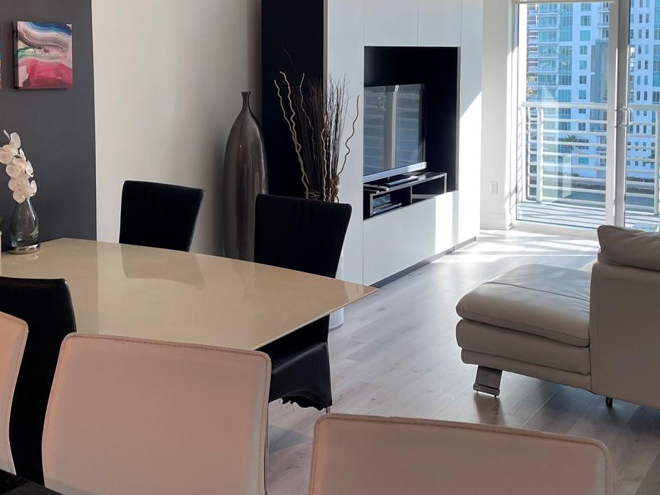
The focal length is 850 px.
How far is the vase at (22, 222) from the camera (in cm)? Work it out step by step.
Endpoints: (25, 199), (25, 253)
True size ≈ 23.4 cm
Size in the image = 253 - 199 = 54 px
Distance = focal length * true size / size in the image = 850 * 23.4 / 54 = 368.3 cm
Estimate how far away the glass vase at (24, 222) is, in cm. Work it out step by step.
Endpoints: (27, 198), (27, 253)
True size ≈ 23.9 cm
Size in the image = 253 - 198 = 55 px
Distance = focal length * true size / size in the image = 850 * 23.9 / 55 = 369.4 cm
